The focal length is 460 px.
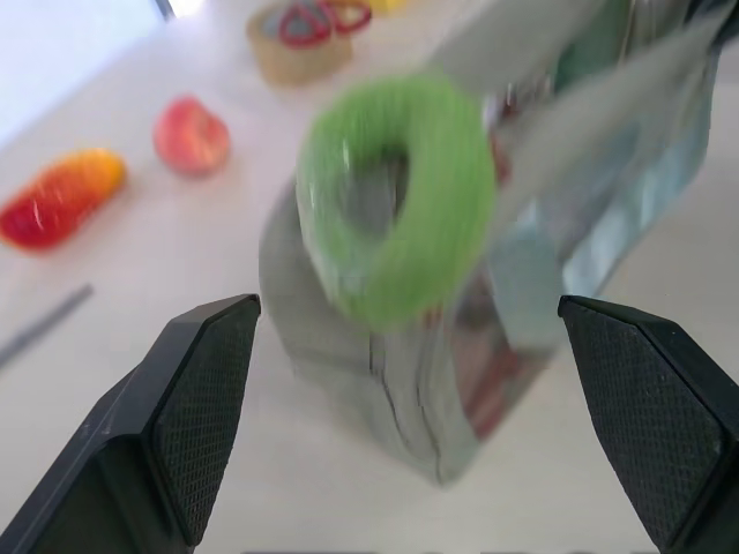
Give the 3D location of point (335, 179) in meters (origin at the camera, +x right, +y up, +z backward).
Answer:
(-0.009, 0.025, -0.115)

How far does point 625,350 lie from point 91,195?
405 millimetres

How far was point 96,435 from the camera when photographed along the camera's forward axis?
0.188ft

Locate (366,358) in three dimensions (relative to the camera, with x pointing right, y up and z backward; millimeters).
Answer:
(-1, -26, -148)

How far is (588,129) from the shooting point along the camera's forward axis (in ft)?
0.440

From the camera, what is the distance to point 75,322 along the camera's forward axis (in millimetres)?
318

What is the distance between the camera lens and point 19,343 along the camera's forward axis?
12.37 inches

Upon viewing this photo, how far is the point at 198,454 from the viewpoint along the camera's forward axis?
7.0cm

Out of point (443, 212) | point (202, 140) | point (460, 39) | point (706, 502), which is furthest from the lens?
point (202, 140)

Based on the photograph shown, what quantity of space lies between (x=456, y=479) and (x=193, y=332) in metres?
0.182

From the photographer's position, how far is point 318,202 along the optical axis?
114 millimetres

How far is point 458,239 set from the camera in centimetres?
9.9

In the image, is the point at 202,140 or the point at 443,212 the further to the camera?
the point at 202,140

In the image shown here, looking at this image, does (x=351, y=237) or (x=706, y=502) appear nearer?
(x=706, y=502)

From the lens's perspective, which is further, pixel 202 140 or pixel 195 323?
pixel 202 140

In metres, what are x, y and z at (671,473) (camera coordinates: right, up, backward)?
(0.044, -0.029, -0.067)

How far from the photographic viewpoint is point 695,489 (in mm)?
62

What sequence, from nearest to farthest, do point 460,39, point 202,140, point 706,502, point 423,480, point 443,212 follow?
point 706,502 < point 443,212 < point 460,39 < point 423,480 < point 202,140

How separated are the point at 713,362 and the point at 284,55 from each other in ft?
1.451

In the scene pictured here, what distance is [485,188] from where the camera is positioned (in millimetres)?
103

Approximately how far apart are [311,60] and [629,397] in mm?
428

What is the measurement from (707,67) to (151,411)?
22.2 cm

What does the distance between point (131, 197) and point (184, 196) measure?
0.166 feet
